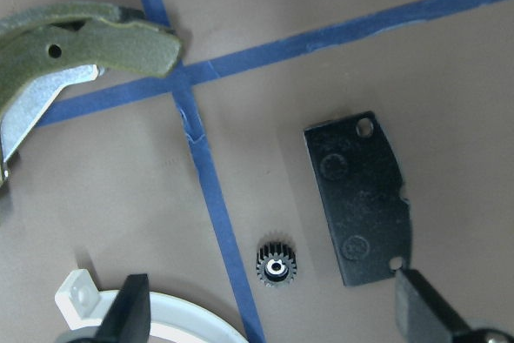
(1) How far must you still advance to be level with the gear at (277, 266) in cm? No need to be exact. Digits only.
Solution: 6
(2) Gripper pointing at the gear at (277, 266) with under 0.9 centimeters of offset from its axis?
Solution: nope
